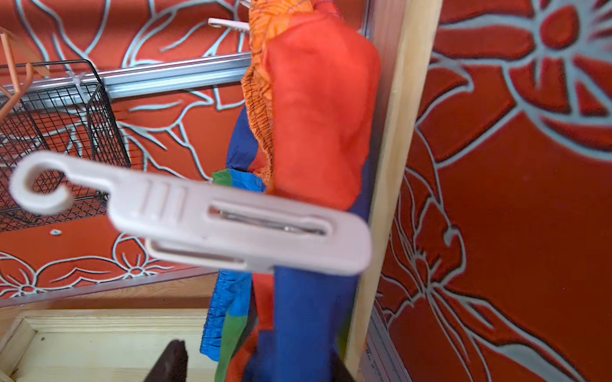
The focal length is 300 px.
Camera distance of the spot at (315, 361)?
A) 14.6 cm
B) 7.1 cm
B)
What's the range from the camera to the spot at (464, 185)?
A) 36.1 cm
B) 53.3 cm
A)
Is the spot at (33, 16) nearer to the point the photo was taken from than the spot at (71, 348)?
A) Yes
B) No
A)
quick q: the spot at (400, 260) under 100 cm from the cam?
A) No
B) Yes
B)
Which would the camera see as farther away: the spot at (393, 92) or the spot at (440, 209)?
A) the spot at (393, 92)
B) the spot at (440, 209)
B)
Distance from the spot at (440, 209) to the spot at (33, 16)?
A) 129.1 cm
B) 55.9 cm
C) 84.9 cm
B)
